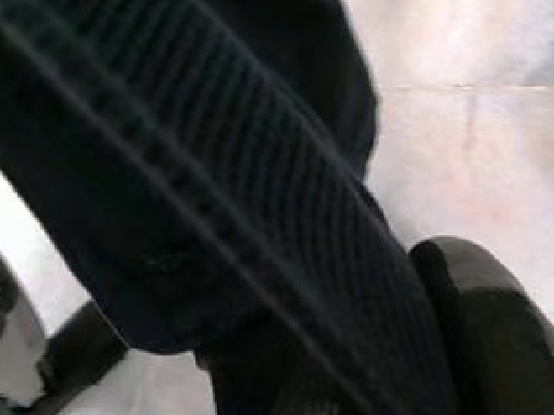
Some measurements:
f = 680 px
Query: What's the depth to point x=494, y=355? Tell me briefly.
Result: Roughly 6.4 centimetres from the viewpoint.
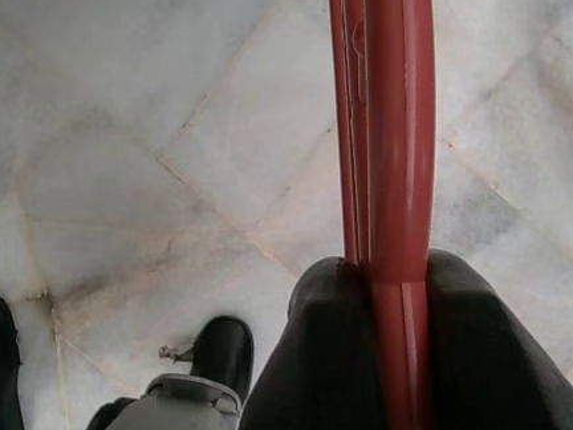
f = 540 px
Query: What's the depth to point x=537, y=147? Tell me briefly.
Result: Roughly 66.2 centimetres from the viewpoint.
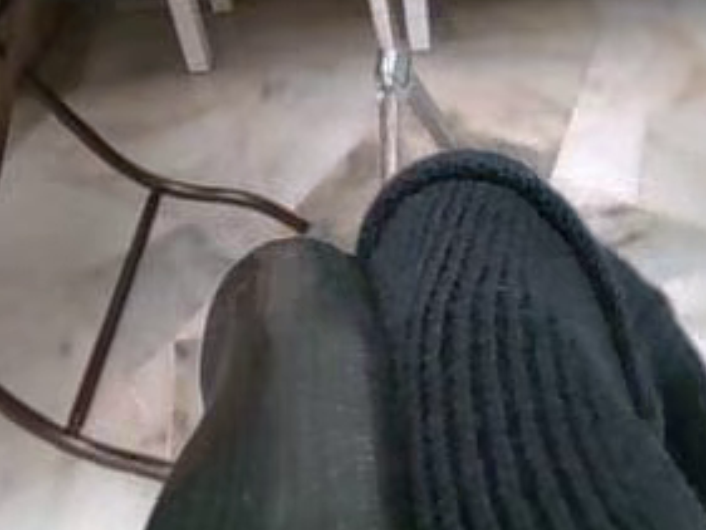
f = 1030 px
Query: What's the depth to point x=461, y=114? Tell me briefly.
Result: Roughly 153.6 centimetres from the viewpoint.
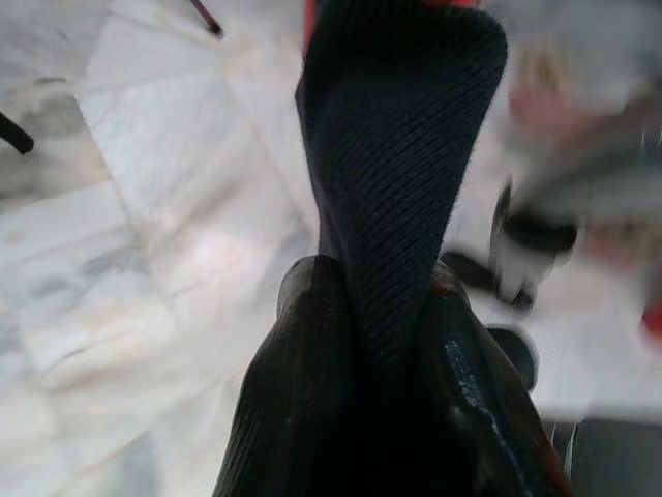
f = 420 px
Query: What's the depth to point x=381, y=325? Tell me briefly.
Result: Roughly 6.1 centimetres from the viewpoint.
